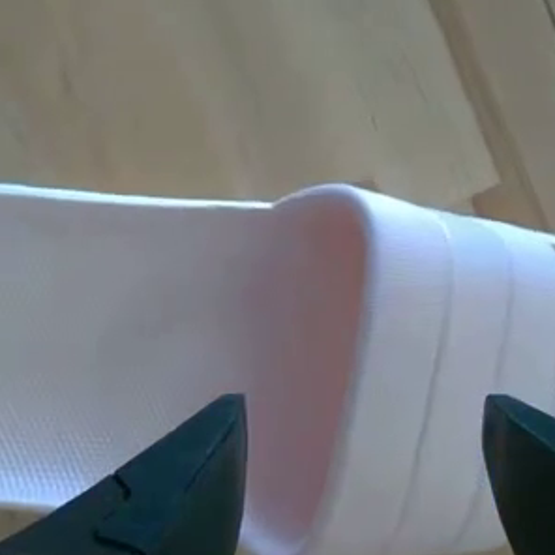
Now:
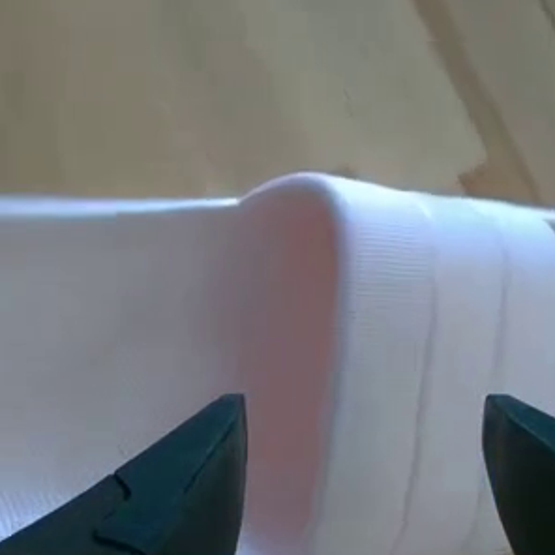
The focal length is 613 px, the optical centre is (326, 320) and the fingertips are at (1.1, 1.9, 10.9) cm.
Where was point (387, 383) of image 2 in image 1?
[398, 381]
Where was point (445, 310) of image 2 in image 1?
[456, 321]
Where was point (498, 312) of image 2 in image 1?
[503, 325]
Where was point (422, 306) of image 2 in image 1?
[436, 316]
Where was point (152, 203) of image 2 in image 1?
[188, 201]
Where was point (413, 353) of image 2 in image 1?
[424, 360]
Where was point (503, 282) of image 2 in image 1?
[509, 298]
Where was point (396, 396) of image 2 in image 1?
[406, 394]
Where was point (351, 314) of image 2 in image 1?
[372, 319]
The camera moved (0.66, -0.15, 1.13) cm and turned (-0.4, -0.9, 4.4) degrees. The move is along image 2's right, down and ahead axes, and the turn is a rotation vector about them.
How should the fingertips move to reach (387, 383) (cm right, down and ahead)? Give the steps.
In image 1: (398, 381)
Lens distortion: small
Without the rotation = (398, 381) rotated by (0.4, 0.9, -4.4) degrees = (412, 371)
Parallax in x = 412 - 387 = 25 px
Pixels from centre = 412 - 326 = 86 px
Depth = (focal length * move right - pixels from centre * move ahead) / parallax = (613 * 0.66 - 86 * 1.13) / 25 = (404.58 - 97.18) / 25 = 307.4 / 25 = 12.3 cm
Right of the camera = (x - centre x) * depth / focal length = (387 - 326) * 12.3 / 613 = 1.2 cm
Down from the camera = (y - centre y) * depth / focal length = (383 - 320) * 12.3 / 613 = 1.3 cm
Offset = (right, down, depth) - fingertips = (1.2, 1.3, 12.3) - (1.1, 1.9, 10.9) = (0.1, -0.6, 1.4) cm
Between the fingers? no
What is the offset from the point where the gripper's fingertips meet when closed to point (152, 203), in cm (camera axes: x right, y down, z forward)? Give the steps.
In image 1: (188, 201)
Lens distortion: small
Without the rotation = (188, 201) rotated by (0.4, 0.9, -4.4) degrees = (189, 208)
Parallax in x = 189 - 152 = 37 px
Pixels from centre = 189 - 326 = -137 px
Depth = (focal length * move right - pixels from centre * move ahead) / parallax = (613 * 0.66 - (-137) * 1.13) / 37 = (404.58 - (-154.81)) / 37 = 559.39 / 37 = 15.1 cm
Right of the camera = (x - centre x) * depth / focal length = (152 - 326) * 15.1 / 613 = -4.3 cm
Down from the camera = (y - centre y) * depth / focal length = (203 - 320) * 15.1 / 613 = -2.9 cm
Offset = (right, down, depth) - fingertips = (-4.3, -2.9, 15.1) - (1.1, 1.9, 10.9) = (-5.4, -4.8, 4.2) cm
Between the fingers? no
